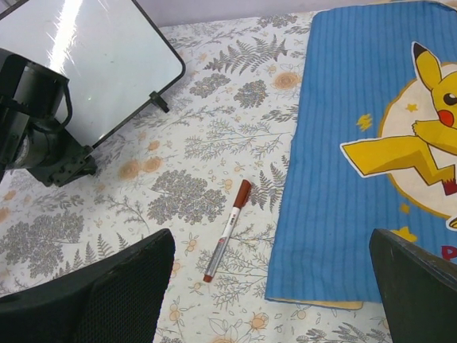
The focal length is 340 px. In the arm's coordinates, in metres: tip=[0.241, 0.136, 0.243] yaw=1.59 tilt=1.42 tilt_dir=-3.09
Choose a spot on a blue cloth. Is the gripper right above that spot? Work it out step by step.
Blue cloth: pixel (338, 204)
Where the gripper would land: (335, 330)
Gap right in the image: about 0.017 m
Gap up in the image: about 0.138 m
Image right, in the arm's axes = (cos(yaw), sin(yaw)) = (cos(1.59), sin(1.59)) = (-0.019, 1.000)
Image up, in the arm's axes = (-sin(yaw), cos(yaw)) = (-1.000, -0.019)
Move = gap right * image right + gap up * image up = 0.017 * (-0.019, 1.000) + 0.138 * (-1.000, -0.019) = (-0.138, 0.014) m
Target = tip + move = (0.241, 0.136) + (-0.138, 0.014) = (0.103, 0.150) m
Distance to move = sqrt((-0.138)^2 + 0.014^2) = 0.139 m
Lined up (within 0.02 m)? 0.139 >= 0.02, so no
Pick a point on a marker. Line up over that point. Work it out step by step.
Marker: pixel (245, 189)
Where the gripper would land: (335, 330)
Gap right in the image: about -0.102 m
Gap up in the image: about 0.181 m
Image right, in the arm's axes = (cos(yaw), sin(yaw)) = (cos(1.59), sin(1.59)) = (-0.019, 1.000)
Image up, in the arm's axes = (-sin(yaw), cos(yaw)) = (-1.000, -0.019)
Move = gap right * image right + gap up * image up = -0.102 * (-0.019, 1.000) + 0.181 * (-1.000, -0.019) = (-0.179, -0.105) m
Target = tip + move = (0.241, 0.136) + (-0.179, -0.105) = (0.062, 0.031) m
Distance to move = sqrt((-0.179)^2 + (-0.105)^2) = 0.208 m
Already lined up (within 0.02 m)? 0.208 >= 0.02, so no
